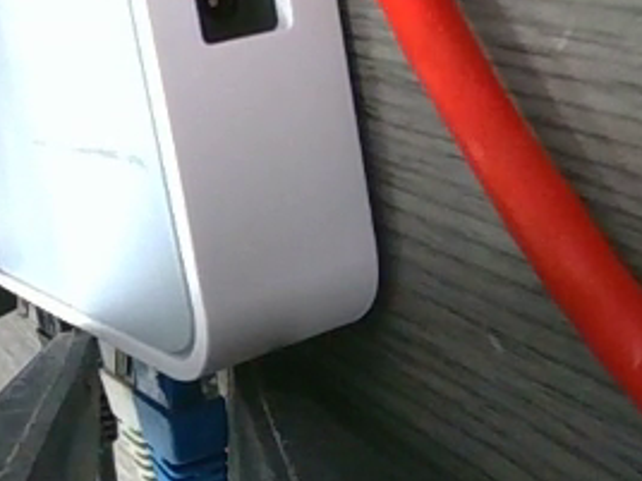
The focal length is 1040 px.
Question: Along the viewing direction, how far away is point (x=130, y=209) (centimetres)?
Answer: 11.2 centimetres

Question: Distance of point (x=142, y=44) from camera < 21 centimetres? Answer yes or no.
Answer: yes

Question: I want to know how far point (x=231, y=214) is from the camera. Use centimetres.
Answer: 10.5 centimetres

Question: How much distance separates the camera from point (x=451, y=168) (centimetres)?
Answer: 10.4 centimetres

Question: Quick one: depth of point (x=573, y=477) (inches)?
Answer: 4.0 inches

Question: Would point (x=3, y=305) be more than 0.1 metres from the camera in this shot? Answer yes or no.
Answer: yes

